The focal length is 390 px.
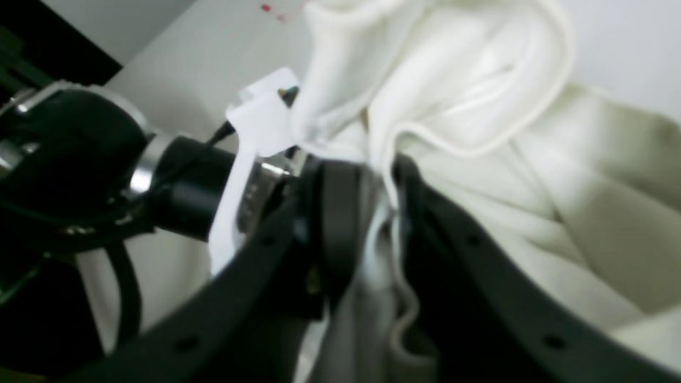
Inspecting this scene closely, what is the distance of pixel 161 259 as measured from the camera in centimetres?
39.4

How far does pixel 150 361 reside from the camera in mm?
56

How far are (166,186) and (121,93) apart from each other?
1.524 feet

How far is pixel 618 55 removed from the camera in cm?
28.6

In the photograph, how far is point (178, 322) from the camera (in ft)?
0.210

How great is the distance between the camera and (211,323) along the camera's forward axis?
6.4 cm

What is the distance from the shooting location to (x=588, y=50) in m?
0.299

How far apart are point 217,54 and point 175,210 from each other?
377 millimetres

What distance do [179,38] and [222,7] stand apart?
0.257 feet

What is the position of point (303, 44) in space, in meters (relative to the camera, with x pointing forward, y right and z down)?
(0.464, -0.041, -0.170)

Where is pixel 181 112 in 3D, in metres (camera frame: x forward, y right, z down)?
(0.502, -0.194, -0.096)

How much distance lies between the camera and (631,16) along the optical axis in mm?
297

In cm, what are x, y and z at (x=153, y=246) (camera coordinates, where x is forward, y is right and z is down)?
(41.0, -18.7, 5.6)

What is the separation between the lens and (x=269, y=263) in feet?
0.258

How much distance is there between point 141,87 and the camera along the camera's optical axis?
576 millimetres

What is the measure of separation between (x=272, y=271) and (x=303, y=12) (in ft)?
1.580

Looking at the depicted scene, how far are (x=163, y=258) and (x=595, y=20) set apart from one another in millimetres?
441

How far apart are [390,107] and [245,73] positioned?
403mm
